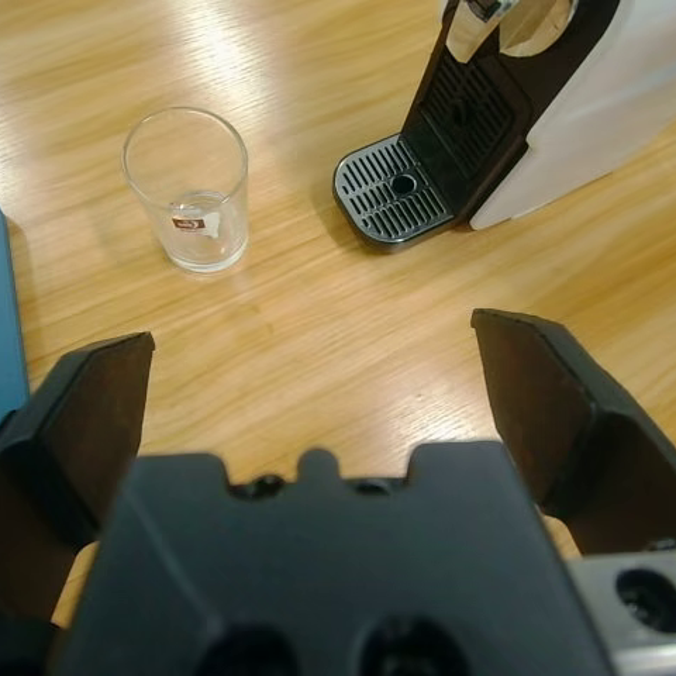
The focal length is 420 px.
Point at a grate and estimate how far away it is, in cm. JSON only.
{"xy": [464, 106], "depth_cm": 26.5}
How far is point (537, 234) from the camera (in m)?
0.36
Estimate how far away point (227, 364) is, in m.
0.30
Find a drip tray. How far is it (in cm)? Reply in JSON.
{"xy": [386, 193], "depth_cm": 32.0}
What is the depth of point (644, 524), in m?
0.07
